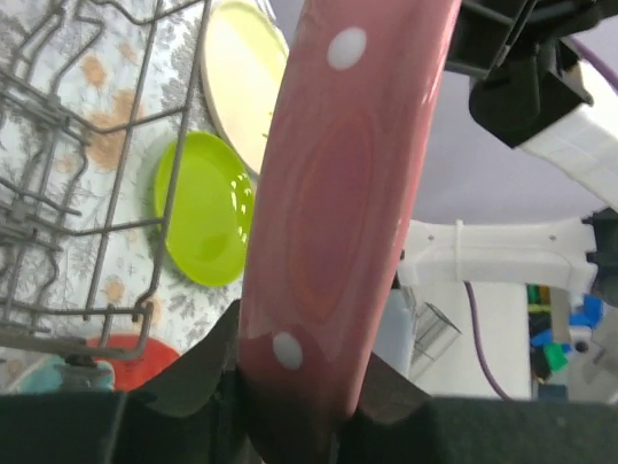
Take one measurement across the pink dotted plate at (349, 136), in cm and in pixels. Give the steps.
True size ≈ 2.7 cm
Opposite edges: (256, 206), (402, 241)
Apparent size = √((402 − 256)² + (241 − 206)²) = 150 px
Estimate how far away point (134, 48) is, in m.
0.390
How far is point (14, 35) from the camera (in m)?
0.298
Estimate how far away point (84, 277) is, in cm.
33.1
